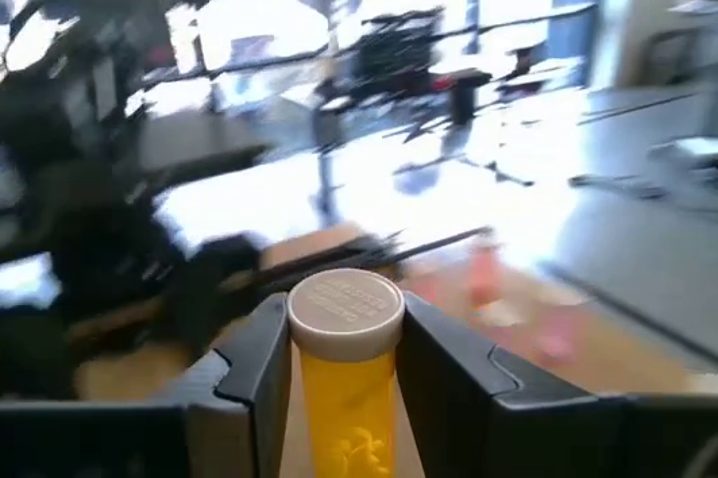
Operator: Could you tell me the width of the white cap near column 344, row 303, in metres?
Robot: 0.024 metres.
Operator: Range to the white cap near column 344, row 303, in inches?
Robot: 3.7 inches.
